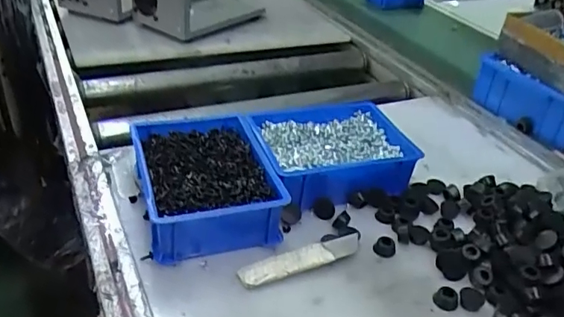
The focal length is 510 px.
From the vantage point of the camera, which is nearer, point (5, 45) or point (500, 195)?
point (500, 195)

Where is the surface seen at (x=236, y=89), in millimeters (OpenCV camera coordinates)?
(-86, -129, 962)

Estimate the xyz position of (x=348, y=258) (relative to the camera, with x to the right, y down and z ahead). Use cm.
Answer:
(7.2, 11.0, 56.1)

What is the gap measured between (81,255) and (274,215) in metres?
0.995

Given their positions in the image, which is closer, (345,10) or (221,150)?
(221,150)

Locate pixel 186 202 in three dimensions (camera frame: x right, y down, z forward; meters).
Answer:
(-0.099, 0.046, 0.529)

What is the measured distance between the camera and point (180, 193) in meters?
0.546

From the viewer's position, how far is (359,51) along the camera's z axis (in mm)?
1095

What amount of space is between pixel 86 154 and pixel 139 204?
12.3 cm

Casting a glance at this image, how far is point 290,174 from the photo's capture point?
0.577 metres

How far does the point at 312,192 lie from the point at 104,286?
25.7 centimetres

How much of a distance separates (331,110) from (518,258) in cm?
31.0

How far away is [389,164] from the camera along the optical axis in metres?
0.640

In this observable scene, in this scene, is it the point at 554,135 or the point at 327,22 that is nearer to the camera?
the point at 554,135

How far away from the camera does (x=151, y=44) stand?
0.940 metres

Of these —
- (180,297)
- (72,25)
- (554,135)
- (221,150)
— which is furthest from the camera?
(72,25)

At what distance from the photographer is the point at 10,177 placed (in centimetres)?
122.7

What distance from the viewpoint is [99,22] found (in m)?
1.012

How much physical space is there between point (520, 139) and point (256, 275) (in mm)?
550

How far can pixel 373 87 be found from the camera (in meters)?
0.997

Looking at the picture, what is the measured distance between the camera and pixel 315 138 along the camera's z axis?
2.251 feet

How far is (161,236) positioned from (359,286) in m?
0.212

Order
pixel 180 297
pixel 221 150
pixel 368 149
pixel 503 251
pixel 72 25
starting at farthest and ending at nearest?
pixel 72 25
pixel 368 149
pixel 221 150
pixel 503 251
pixel 180 297
